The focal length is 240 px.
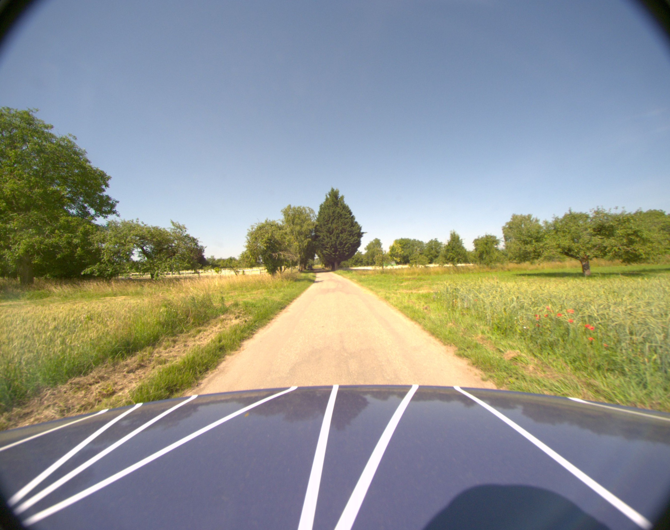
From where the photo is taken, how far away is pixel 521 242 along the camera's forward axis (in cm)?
2132

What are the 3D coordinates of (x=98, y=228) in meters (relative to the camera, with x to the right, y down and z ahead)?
(-20.02, -3.25, 19.84)

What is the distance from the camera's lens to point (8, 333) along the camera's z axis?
461 cm

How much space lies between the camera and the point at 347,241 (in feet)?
162

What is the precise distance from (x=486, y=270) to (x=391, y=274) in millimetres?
11968

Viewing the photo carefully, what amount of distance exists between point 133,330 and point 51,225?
25.2 metres

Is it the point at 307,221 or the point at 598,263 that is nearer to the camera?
the point at 598,263

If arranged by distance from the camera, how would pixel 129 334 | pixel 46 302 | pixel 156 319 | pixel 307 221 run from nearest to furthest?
1. pixel 129 334
2. pixel 156 319
3. pixel 46 302
4. pixel 307 221

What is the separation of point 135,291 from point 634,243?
112 ft

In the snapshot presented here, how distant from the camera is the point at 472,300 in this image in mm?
5789

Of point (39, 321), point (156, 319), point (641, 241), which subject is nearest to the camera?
point (156, 319)

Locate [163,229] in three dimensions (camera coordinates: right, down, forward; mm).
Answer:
(-14358, -3148, 19535)

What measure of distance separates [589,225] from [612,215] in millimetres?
1293

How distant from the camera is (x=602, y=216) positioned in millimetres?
17445

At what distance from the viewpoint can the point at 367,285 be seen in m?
16.8

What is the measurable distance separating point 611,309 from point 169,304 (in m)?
9.00

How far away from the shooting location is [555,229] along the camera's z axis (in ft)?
58.6

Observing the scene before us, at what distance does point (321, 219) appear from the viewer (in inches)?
1953

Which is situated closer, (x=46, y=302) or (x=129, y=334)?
(x=129, y=334)

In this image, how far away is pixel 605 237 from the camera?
17.2 meters

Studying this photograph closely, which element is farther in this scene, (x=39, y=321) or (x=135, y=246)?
(x=135, y=246)

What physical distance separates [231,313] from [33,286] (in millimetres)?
19665

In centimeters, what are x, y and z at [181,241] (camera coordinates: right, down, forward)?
(-1333, -221, 2024)
